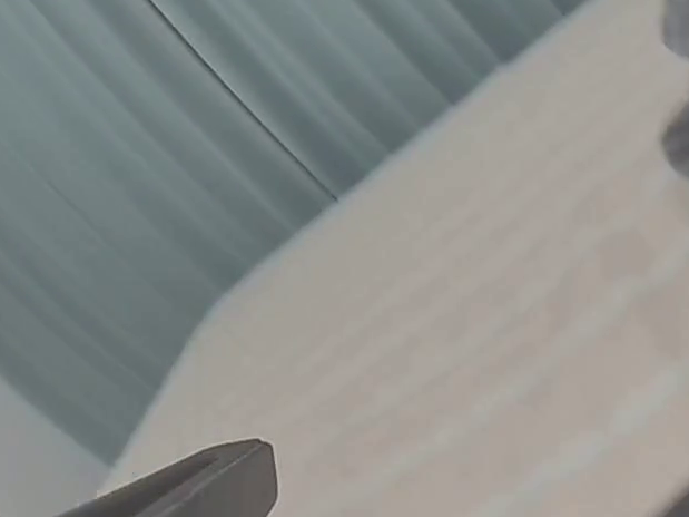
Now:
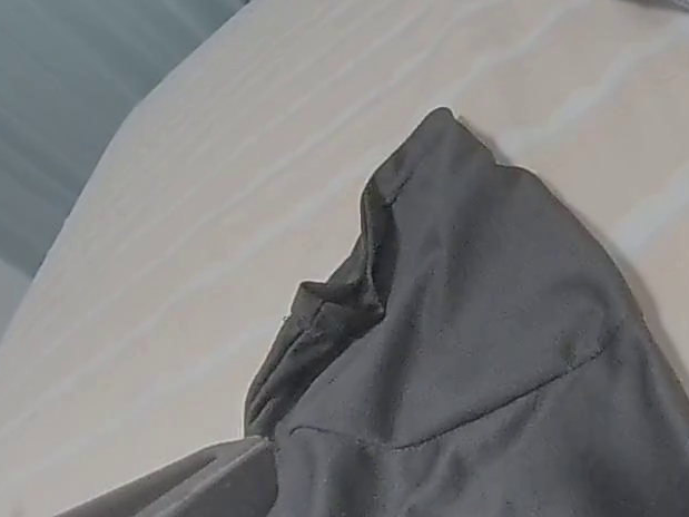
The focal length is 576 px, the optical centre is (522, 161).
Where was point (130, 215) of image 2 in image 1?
[232, 416]
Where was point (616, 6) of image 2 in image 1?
out of view
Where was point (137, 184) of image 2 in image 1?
[236, 383]
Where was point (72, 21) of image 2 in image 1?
[158, 210]
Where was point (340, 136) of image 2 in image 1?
[476, 359]
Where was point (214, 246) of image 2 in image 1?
[345, 463]
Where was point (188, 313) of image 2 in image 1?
out of view
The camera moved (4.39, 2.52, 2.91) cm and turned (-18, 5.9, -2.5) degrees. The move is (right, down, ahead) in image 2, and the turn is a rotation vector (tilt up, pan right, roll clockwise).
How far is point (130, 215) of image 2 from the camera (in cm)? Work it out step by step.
In image 1: (232, 416)
Lens distortion: too large to triangulate
Depth ≈ 58.9 cm
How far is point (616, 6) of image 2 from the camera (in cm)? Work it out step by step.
In image 1: out of view, so can't triangulate
Depth ≈ 27.4 cm
